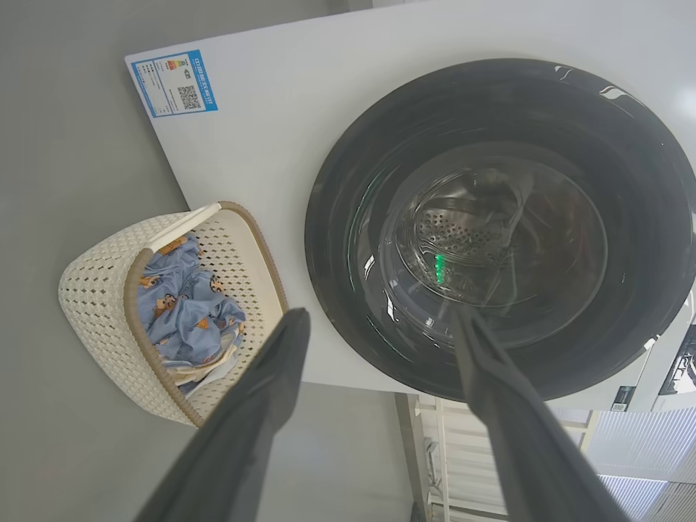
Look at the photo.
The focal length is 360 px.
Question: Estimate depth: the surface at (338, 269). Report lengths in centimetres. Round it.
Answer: 49cm.

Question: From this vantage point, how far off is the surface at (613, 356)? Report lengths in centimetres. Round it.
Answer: It's about 43cm away.

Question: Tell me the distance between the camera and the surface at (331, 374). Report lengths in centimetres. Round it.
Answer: Maybe 68cm.

